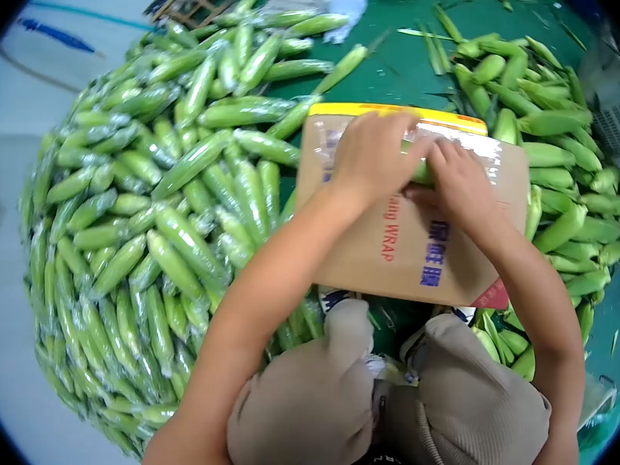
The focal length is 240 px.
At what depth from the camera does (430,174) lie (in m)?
0.294

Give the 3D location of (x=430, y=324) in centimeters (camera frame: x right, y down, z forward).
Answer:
(22.0, 16.8, 37.2)

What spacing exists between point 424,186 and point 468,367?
263 mm

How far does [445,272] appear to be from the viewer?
352mm

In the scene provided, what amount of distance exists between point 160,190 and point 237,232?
0.222 metres

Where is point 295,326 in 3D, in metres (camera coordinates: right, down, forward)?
(-0.036, 0.234, 0.566)

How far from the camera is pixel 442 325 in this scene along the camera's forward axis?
1.157 ft

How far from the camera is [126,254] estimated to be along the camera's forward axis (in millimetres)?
464

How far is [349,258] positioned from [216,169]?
0.398 m

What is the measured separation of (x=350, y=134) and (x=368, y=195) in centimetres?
7.6

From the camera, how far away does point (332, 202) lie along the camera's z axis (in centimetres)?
26.1

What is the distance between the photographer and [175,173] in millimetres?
489

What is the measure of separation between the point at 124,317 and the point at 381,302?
26.29 inches

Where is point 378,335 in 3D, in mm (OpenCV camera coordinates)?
(187, 281, 590)

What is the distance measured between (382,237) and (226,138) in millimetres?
441

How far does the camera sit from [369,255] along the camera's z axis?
1.277 feet

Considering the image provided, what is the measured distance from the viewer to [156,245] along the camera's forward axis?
481 mm

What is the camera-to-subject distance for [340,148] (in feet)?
0.895
